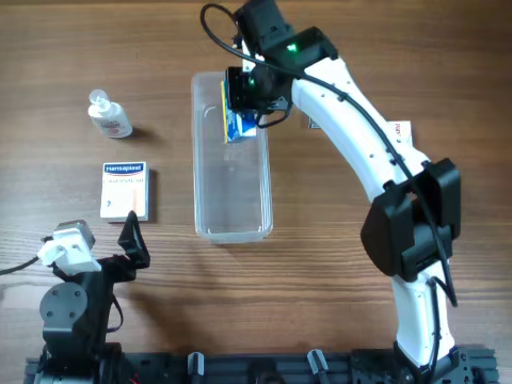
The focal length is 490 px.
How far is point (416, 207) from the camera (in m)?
0.55
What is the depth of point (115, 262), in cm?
68.2
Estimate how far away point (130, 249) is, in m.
0.70
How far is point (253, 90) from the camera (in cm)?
72.0
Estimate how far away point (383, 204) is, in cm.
48.0
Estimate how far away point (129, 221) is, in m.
0.73
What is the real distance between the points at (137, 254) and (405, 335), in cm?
39.2
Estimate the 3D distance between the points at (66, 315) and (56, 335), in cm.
2.5
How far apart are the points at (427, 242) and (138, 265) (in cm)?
41.5
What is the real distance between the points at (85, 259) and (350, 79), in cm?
43.9
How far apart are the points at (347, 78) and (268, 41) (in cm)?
13.2
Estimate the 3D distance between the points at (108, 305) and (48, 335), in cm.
12.0
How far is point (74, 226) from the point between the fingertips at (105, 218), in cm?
4.9
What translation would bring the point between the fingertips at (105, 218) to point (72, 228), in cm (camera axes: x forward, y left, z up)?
-1.2, 4.8, -1.6
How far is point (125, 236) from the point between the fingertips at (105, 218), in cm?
8.8
